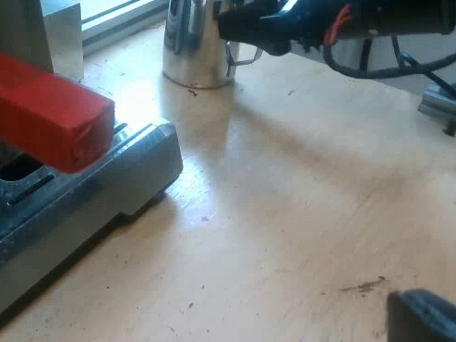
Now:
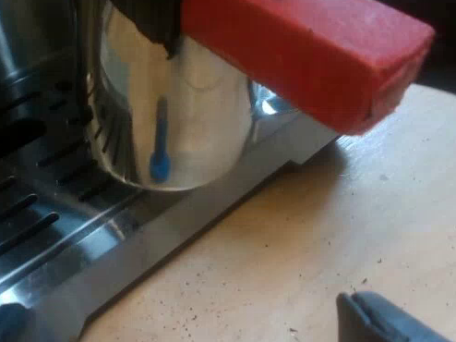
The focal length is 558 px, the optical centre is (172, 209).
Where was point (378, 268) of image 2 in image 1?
[202, 293]
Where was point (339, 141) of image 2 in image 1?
[167, 192]
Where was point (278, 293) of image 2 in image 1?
[118, 326]
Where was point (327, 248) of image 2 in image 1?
[159, 282]
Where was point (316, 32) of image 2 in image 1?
[32, 108]
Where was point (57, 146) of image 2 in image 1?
out of view
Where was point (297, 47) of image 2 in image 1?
[23, 118]
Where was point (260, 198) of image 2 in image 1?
[102, 248]
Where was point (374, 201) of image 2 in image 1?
[197, 239]
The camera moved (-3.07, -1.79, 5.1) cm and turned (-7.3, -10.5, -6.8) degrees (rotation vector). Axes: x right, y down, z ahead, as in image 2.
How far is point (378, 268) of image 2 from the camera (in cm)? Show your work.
In image 1: (202, 293)
Lens distortion: small
Corrected for the turn = (202, 293) rotated by (7.3, 10.5, 6.8) degrees = (299, 232)
Parallax in x = 299 - 378 = -79 px
Pixels from centre = 299 - 172 = 127 px
Depth = (focal length * move right - pixels from centre * move ahead) / parallax = (558 * (-3.07) - 127 * 5.1) / (-79) = (-1713.06 - 647.7) / (-79) = -2360.76 / (-79) = 29.9 cm
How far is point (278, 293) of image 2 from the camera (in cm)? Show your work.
In image 1: (118, 326)
Lens distortion: small
Corrected for the turn = (118, 326) rotated by (7.3, 10.5, 6.8) degrees = (211, 252)
Parallax in x = 211 - 278 = -67 px
Pixels from centre = 211 - 172 = 39 px
Depth = (focal length * move right - pixels from centre * move ahead) / parallax = (558 * (-3.07) - 39 * 5.1) / (-67) = (-1713.06 - 198.9) / (-67) = -1911.96 / (-67) = 28.5 cm
